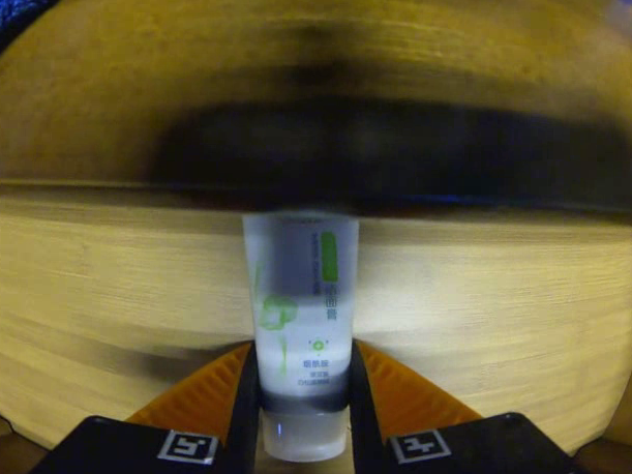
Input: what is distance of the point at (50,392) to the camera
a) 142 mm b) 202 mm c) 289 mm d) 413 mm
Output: a
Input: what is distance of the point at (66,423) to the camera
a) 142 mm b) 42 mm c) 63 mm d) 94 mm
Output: a
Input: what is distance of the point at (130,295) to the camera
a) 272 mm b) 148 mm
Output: b
